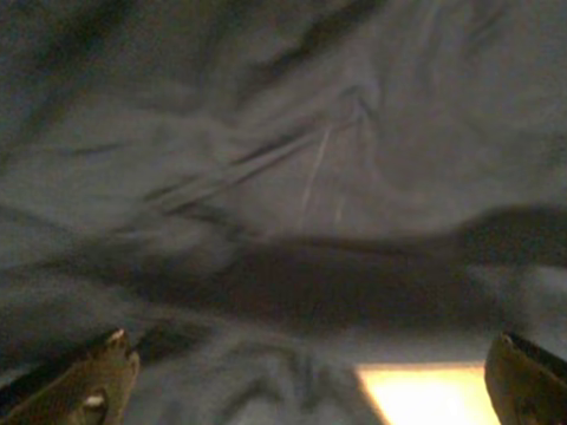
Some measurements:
1. Please tell me the depth of the surface at [4, 96] as seen from the camera.
225 mm
2. Give the depth of the surface at [409, 215] relative to the camera.
212 mm
3. Range to the surface at [66, 190]?
228 mm
4. Is the gap between the camera and the surface at [273, 202] smaller than 500 mm? (yes/no)
yes
5. please estimate depth for the surface at [147, 256]
229 mm
6. What depth does the camera see the surface at [450, 136] at?
204 mm
